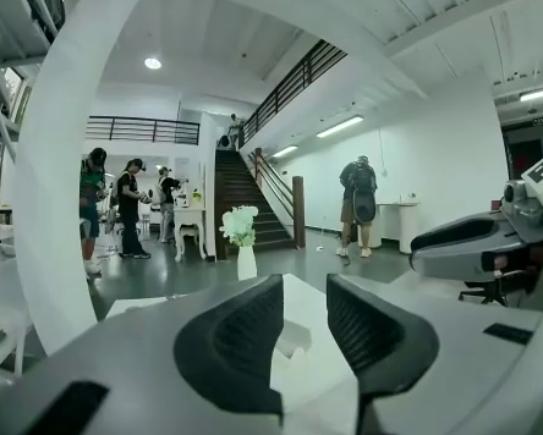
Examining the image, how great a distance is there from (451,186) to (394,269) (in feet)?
4.625

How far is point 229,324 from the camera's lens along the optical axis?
0.250 ft

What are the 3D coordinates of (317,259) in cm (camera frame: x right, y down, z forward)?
(62.7, 60.4, 255.8)

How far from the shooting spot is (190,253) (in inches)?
119.57

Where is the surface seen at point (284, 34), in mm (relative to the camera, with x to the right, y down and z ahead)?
(124, -3967, 2875)

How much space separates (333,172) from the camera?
12.145 ft

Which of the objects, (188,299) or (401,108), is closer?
(188,299)

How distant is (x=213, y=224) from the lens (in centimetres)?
266.8

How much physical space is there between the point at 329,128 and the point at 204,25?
3744 mm

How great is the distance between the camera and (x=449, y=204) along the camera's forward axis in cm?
182.7

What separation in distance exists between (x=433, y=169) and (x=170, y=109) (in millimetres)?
6805

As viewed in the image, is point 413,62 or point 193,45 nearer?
point 413,62

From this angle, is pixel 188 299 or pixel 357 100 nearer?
pixel 188 299

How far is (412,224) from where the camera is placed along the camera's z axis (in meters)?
2.153

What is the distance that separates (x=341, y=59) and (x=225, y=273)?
3.139 meters

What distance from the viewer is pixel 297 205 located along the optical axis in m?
3.141

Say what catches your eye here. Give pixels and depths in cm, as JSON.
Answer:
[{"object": "case", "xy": [295, 339], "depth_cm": 49.9}]

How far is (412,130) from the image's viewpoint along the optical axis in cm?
214.2
